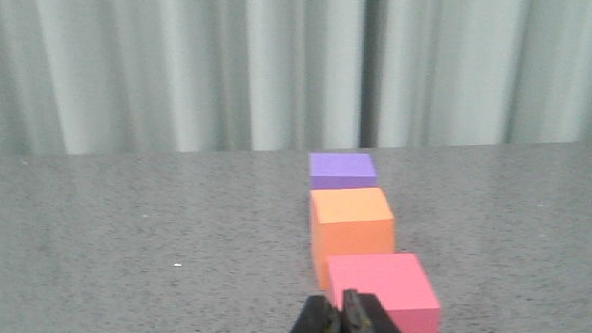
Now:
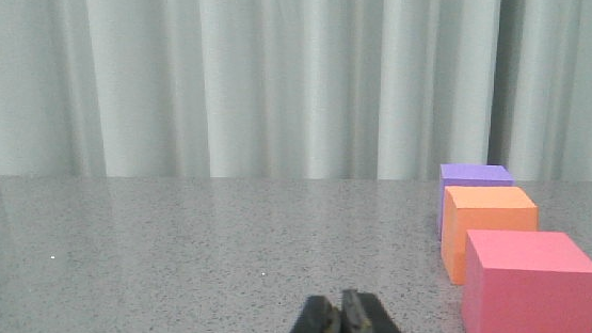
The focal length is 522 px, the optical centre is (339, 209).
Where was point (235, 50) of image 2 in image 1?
[78, 12]
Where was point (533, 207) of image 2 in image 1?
[391, 218]
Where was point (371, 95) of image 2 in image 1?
[240, 62]
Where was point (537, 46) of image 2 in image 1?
[403, 15]
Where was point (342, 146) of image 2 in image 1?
[213, 116]
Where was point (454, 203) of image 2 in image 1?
[319, 216]
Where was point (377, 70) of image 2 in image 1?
[243, 37]
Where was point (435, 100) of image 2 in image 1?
[307, 67]
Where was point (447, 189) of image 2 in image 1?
[313, 194]
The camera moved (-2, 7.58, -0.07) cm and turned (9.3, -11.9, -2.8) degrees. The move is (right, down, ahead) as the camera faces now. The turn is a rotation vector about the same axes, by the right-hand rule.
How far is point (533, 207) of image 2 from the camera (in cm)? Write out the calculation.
Same point in image 1: (391, 218)
Lens distortion: small
With the camera's turn undone = (391, 218) rotated by (-9.3, 11.9, 2.8) degrees = (504, 312)
Parallax in y = 312 − 207 = 105 px
Pixels from centre = 312 − 209 = 103 px
Depth = (focal length × move down − pixels from centre × move ahead) / parallax = (522 × 7.58 − 103 × (-0.07)) / 105 = (3956.76 − (-7.21)) / 105 = 3963.97 / 105 = 37.8 cm
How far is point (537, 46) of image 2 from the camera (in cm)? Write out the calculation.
Same point in image 1: (403, 15)
Lens distortion: small
With the camera's turn undone = (403, 15) rotated by (-9.3, 11.9, 2.8) degrees = (520, 106)
Parallax in y = 106 − 46 = 60 px
Pixels from centre = 106 − 209 = -103 px
Depth = (focal length × move down − pixels from centre × move ahead) / parallax = (522 × 7.58 − (-103) × (-0.07)) / 60 = (3956.76 − 7.21) / 60 = 3949.55 / 60 = 65.8 cm
